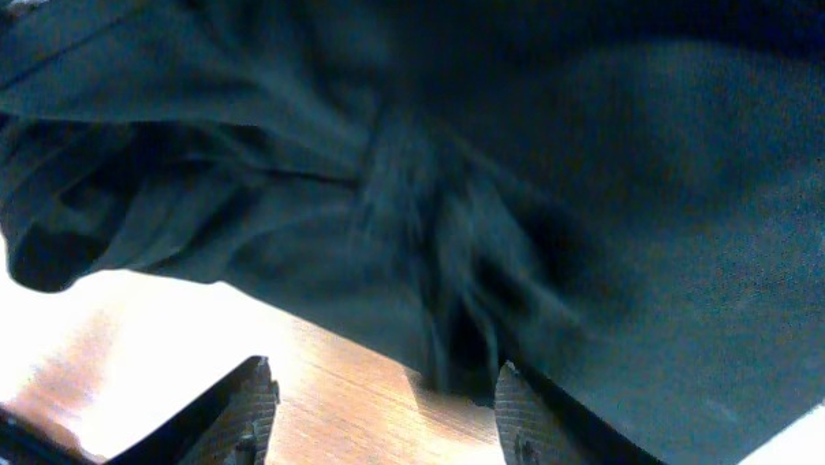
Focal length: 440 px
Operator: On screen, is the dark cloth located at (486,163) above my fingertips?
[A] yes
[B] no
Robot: A
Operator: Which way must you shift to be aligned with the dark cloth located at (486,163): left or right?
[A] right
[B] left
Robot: A
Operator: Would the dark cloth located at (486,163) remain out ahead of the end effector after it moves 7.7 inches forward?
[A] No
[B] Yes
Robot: A
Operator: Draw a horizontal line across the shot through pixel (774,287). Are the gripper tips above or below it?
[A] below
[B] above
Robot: A
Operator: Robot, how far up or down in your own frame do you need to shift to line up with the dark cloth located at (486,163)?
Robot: 0.8 inches up
